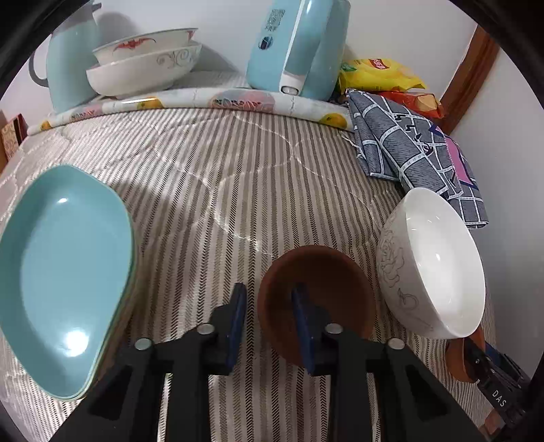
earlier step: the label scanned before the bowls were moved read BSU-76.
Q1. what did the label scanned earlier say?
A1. BSU-76

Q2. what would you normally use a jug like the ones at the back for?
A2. holding and pouring drinks

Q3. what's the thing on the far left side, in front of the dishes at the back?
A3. a big teal bowl

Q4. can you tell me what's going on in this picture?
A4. a black gripper reaches over a striped cloth with bowls in different colours on it, and there are more dishes and a folded checked cloth further back.

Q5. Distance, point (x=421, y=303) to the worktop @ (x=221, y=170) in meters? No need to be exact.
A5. 0.18

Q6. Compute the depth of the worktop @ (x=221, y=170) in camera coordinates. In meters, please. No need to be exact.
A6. 0.18

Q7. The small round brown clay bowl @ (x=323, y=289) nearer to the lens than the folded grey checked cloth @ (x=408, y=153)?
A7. yep

